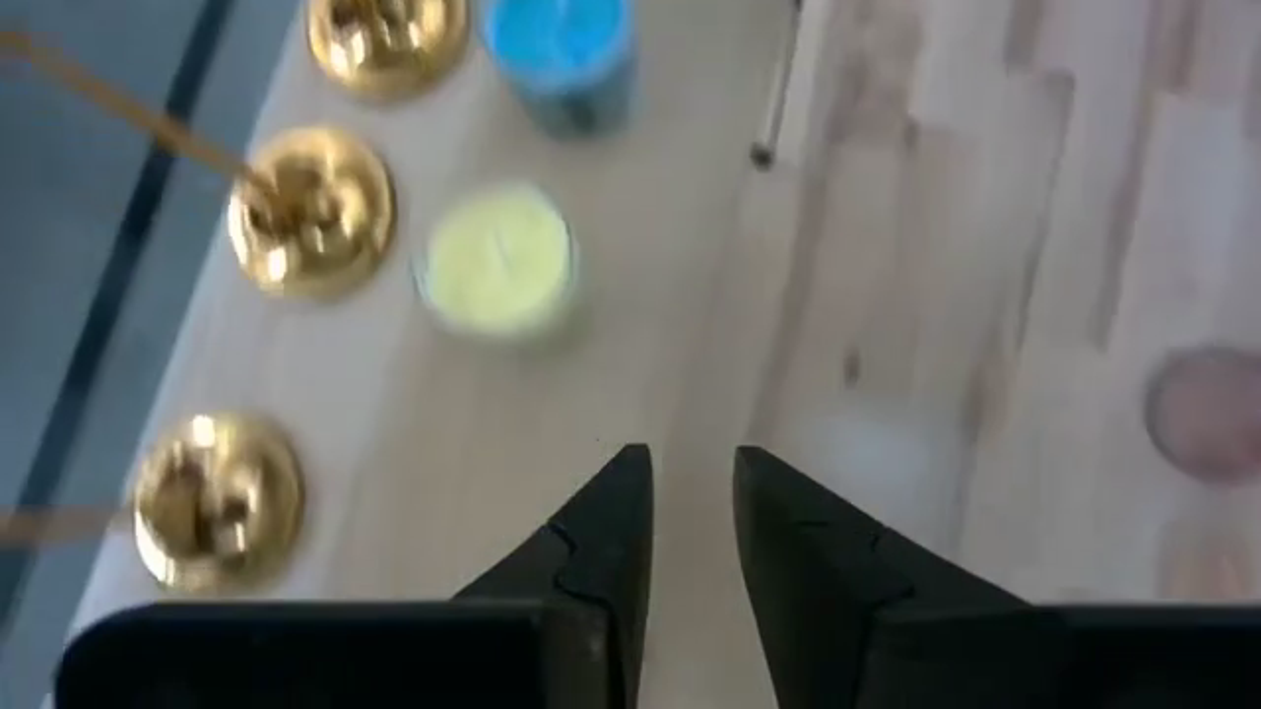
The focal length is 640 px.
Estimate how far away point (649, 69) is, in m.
0.241
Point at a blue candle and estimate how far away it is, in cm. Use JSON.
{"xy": [562, 48], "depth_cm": 20.9}
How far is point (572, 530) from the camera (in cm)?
7.3
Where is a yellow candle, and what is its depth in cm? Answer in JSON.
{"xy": [499, 257], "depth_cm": 20.1}
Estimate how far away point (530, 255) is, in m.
0.199
